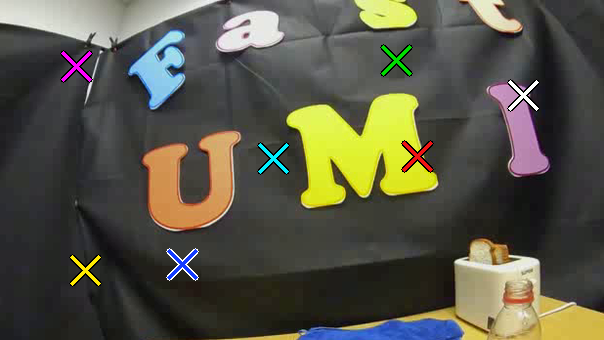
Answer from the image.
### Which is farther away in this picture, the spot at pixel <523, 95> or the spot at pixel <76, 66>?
That would be the spot at pixel <76, 66>.

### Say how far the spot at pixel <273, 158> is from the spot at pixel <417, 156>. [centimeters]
It's about 36.0 centimetres.

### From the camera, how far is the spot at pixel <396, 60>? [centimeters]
85.5 centimetres from the camera.

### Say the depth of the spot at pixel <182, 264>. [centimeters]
It's 70.5 centimetres away.

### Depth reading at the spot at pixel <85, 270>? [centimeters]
Approximately 70.0 centimetres.

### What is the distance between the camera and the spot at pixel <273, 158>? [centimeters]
Estimated at 79.5 centimetres.

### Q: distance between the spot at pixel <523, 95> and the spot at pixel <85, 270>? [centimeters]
The distance is about 139.3 centimetres.

